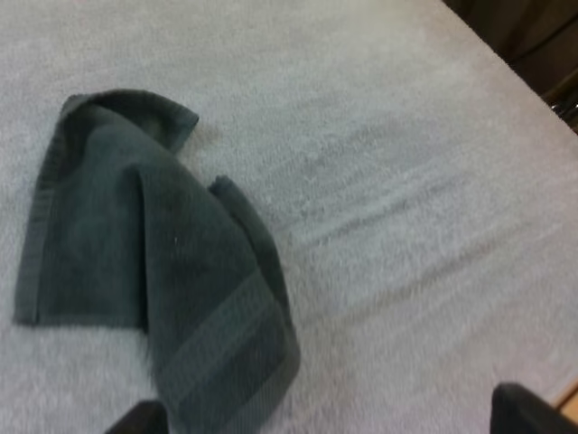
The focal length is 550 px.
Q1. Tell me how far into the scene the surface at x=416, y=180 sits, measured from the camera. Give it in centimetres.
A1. 54.2 cm

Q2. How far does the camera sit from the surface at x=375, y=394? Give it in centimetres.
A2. 40.7 cm

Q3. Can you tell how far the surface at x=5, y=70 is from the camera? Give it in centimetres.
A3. 46.8 cm

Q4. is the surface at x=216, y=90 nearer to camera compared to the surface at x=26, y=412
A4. no

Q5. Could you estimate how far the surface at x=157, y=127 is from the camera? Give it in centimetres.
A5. 46.7 cm

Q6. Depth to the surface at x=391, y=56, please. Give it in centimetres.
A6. 64.0 cm

